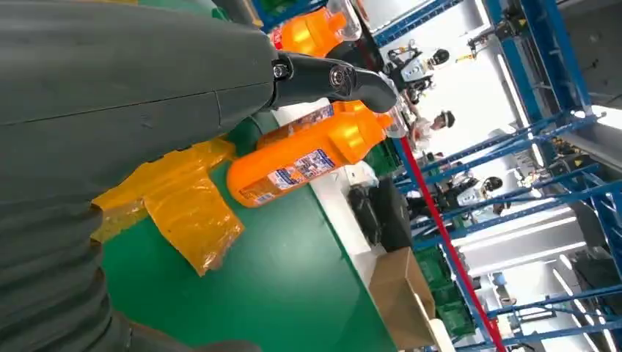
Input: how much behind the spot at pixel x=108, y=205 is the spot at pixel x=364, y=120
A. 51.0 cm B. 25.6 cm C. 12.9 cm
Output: C. 12.9 cm
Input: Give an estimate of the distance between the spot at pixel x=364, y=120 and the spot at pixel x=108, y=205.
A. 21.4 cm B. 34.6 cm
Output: B. 34.6 cm
